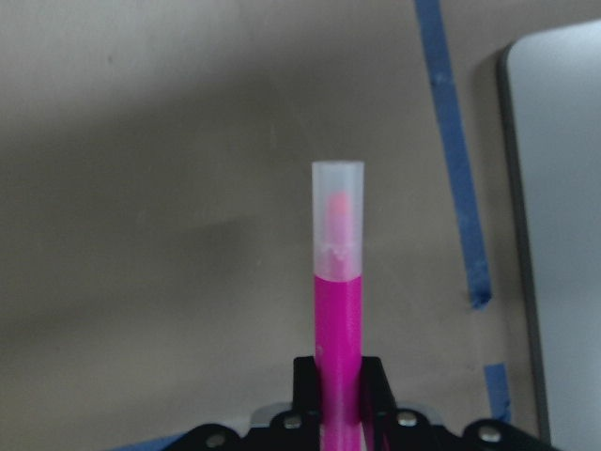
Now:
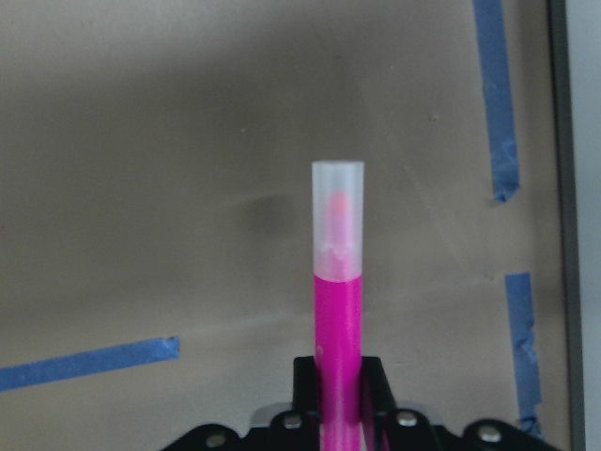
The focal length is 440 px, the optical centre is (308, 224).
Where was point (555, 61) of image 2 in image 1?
[516, 201]
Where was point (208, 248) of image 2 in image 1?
[232, 357]
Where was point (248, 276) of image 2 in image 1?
[266, 377]
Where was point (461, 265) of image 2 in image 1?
[446, 359]
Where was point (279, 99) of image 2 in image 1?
[289, 238]
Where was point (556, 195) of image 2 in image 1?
[522, 302]
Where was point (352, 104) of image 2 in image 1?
hidden
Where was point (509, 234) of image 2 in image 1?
[485, 333]
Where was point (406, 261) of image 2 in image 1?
[399, 359]
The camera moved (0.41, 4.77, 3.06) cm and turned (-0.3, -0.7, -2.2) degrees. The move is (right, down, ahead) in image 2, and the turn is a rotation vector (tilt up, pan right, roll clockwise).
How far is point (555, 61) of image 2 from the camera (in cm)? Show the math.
In image 1: (516, 201)
Lens distortion: small
Corrected for the turn = (516, 201) rotated by (0.3, 0.7, 2.2) degrees = (523, 207)
Shift in y = 207 - 61 = 146 px
Pixels from centre = 207 - 224 = -17 px
Depth = (focal length * move down - pixels from centre * move ahead) / shift = (440 * 4.77 - (-17) * 3.06) / 146 = (2098.8 - (-52.02)) / 146 = 2150.82 / 146 = 14.7 cm
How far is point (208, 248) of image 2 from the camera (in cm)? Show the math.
In image 1: (232, 357)
Lens distortion: small
Corrected for the turn = (232, 357) rotated by (0.3, 0.7, 2.2) degrees = (233, 351)
Shift in y = 351 - 248 = 103 px
Pixels from centre = 351 - 224 = 127 px
Depth = (focal length * move down - pixels from centre * move ahead) / shift = (440 * 4.77 - 127 * 3.06) / 103 = (2098.8 - 388.62) / 103 = 1710.18 / 103 = 16.6 cm
